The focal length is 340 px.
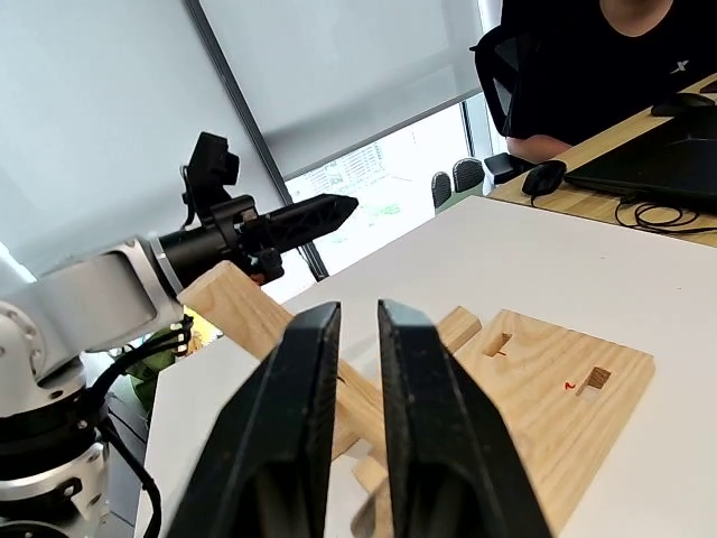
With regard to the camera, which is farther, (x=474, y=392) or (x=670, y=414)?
(x=670, y=414)

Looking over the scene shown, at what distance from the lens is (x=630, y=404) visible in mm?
236

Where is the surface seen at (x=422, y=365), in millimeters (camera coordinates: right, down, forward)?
(13, 15, 66)

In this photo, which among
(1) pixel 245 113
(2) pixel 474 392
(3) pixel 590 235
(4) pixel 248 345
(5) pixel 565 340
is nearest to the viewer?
(2) pixel 474 392

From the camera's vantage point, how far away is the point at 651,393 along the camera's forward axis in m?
0.257

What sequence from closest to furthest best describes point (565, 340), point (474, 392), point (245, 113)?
1. point (474, 392)
2. point (565, 340)
3. point (245, 113)

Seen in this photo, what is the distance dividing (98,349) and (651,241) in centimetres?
53.3

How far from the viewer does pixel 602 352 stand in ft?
0.922

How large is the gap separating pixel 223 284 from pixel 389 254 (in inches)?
16.35

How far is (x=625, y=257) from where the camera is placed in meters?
0.378

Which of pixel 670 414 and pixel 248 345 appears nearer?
pixel 248 345

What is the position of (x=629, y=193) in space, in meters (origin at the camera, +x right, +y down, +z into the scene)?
(0.368, -0.130, 0.463)

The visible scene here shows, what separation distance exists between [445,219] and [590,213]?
0.698 ft

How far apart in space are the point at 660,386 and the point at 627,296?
4.31 inches

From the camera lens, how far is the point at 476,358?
320 mm

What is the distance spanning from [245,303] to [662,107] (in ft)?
2.671

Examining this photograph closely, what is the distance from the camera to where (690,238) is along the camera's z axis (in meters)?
0.366

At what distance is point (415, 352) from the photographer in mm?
69

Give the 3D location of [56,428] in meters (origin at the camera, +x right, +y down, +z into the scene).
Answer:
(-0.203, 0.094, 0.228)

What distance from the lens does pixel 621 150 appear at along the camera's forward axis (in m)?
0.540

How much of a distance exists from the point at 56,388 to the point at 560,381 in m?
0.364

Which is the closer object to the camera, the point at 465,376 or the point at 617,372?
the point at 465,376

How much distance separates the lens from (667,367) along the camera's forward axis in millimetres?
269
